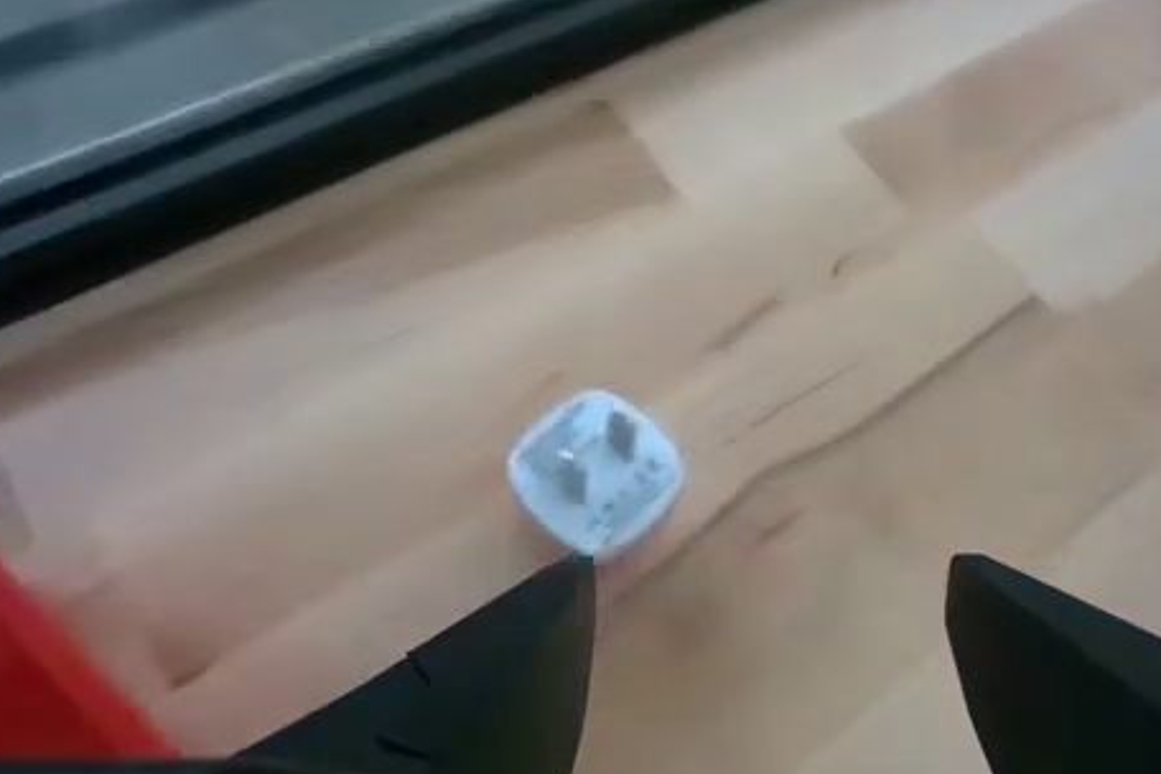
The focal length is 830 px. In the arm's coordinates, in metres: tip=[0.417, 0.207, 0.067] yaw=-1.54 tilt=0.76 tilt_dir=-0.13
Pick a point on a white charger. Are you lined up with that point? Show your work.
White charger: at (597, 467)
Going straight down, the gripper lands at: (698, 665)
Gap right in the image ≈ -0.024 m
Gap up in the image ≈ 0.032 m
Image right, in the arm's axes = (cos(yaw), sin(yaw)) = (cos(-1.54), sin(-1.54)) = (0.031, -1.000)
Image up, in the arm's axes = (-sin(yaw), cos(yaw)) = (1.000, 0.031)
Move = gap right × image right + gap up × image up = -0.024 × (0.031, -1.000) + 0.032 × (1.000, 0.031) = (0.031, 0.025) m
Goal = tip + move = (0.417, 0.207) + (0.031, 0.025) = (0.448, 0.232) m
Distance to move = √(0.031² + 0.025²) = 0.040 m
Lined up (within 0.02 m)? 0.040 ≥ 0.02, so no
